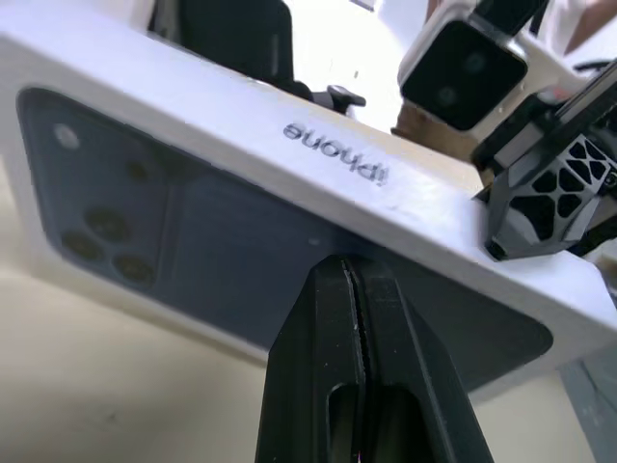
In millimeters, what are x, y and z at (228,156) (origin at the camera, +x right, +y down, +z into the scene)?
(-19, -18, 89)

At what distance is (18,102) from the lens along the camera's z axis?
0.301 ft

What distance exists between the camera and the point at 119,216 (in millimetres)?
111

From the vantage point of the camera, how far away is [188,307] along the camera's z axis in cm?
13.6

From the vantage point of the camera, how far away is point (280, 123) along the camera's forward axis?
95 mm

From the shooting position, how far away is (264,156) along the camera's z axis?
3.46 inches

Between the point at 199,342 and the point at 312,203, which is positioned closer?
the point at 312,203

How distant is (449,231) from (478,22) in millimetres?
109

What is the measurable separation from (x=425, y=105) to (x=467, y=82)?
0.02m

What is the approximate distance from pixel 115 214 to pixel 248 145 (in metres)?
0.05

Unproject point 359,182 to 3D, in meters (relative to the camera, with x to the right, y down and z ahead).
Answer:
(0.012, -0.012, 0.093)

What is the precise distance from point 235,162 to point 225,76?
0.088ft

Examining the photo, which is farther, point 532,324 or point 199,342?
point 199,342

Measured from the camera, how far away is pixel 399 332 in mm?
65

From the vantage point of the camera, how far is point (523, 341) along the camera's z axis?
0.349 ft

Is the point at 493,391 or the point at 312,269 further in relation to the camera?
the point at 493,391

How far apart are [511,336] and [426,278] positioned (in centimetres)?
3.2

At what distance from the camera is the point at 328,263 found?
8.7cm

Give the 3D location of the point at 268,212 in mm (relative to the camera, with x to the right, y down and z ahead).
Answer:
(-11, -5, 97)

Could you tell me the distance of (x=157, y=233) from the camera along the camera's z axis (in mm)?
111

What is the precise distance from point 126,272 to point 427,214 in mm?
100
